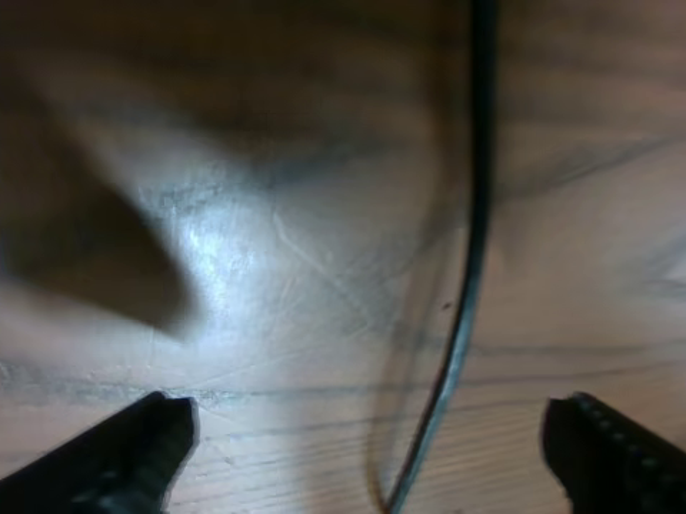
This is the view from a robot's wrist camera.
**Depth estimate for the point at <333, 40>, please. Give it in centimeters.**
About 8.7 centimeters.

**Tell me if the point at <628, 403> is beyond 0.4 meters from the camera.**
no

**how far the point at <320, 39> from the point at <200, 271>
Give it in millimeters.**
Around 55 millimeters, point to point.

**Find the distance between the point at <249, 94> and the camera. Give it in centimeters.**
That's 8.8 centimeters.

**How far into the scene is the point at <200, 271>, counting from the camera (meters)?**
The depth is 0.105 meters.

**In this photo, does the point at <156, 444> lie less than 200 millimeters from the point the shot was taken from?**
yes

